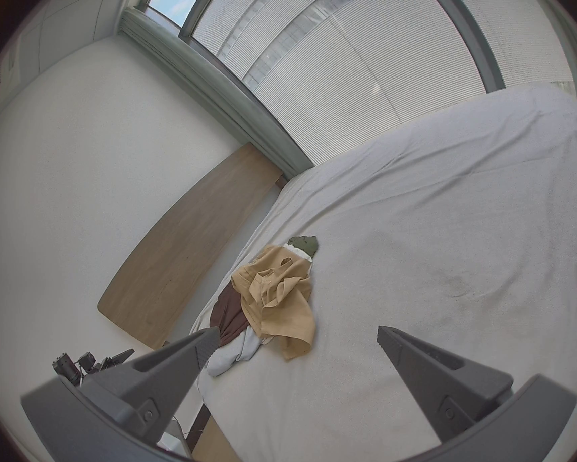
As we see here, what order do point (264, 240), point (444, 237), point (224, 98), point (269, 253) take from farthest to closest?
point (224, 98) → point (264, 240) → point (269, 253) → point (444, 237)

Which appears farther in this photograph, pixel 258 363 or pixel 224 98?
pixel 224 98

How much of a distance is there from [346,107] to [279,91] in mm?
482

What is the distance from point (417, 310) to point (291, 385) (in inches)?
11.01

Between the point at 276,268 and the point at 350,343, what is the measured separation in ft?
0.947

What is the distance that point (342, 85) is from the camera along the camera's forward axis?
2.826 feet

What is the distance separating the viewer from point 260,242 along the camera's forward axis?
0.917 meters

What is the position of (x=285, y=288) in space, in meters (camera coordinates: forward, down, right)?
(0.371, 0.126, -0.007)

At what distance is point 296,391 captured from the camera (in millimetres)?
256

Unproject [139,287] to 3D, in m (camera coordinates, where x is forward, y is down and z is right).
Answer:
(0.691, 0.269, -0.755)

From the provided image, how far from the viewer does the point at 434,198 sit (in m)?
0.336

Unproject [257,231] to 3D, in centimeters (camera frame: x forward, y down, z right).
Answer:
(107.6, 0.3, -19.4)

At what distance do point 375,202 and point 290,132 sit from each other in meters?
1.045

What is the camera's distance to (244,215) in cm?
114.9

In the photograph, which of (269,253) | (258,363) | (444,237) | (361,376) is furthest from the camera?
(269,253)

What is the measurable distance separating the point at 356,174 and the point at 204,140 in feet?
3.674

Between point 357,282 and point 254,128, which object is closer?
point 357,282

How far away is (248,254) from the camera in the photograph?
0.918 metres

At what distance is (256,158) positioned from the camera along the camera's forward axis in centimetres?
132.9

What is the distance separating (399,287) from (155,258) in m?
1.035

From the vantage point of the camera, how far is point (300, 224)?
0.724 meters

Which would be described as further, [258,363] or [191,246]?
[191,246]

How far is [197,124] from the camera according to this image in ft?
3.755
